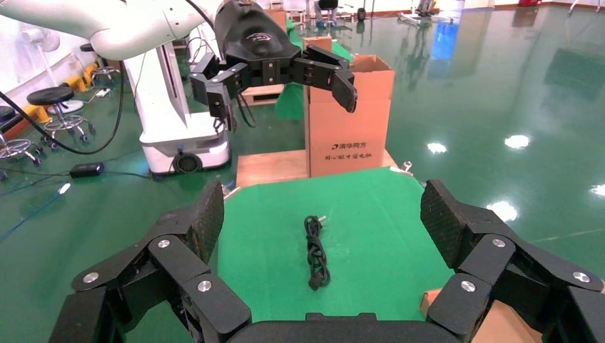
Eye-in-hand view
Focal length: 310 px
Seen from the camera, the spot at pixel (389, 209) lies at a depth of 0.86 m.
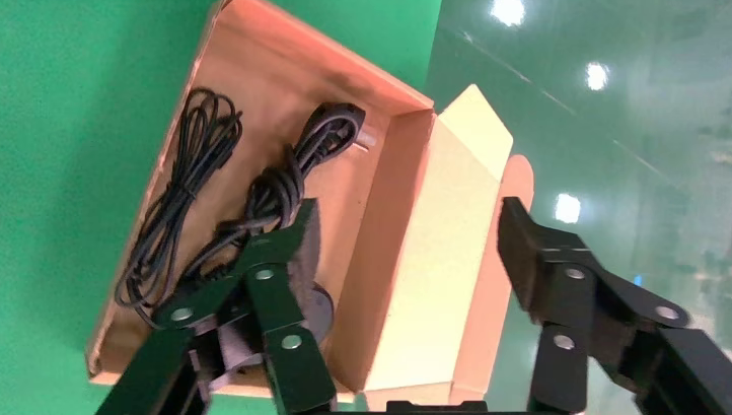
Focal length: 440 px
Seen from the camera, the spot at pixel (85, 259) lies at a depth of 0.28 m.
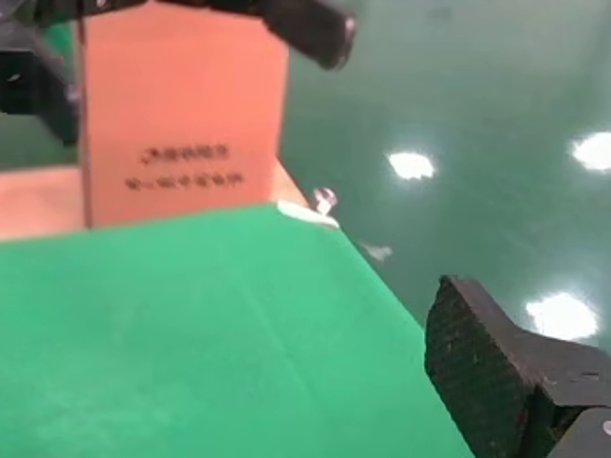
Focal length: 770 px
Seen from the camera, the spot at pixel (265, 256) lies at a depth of 0.92 m.
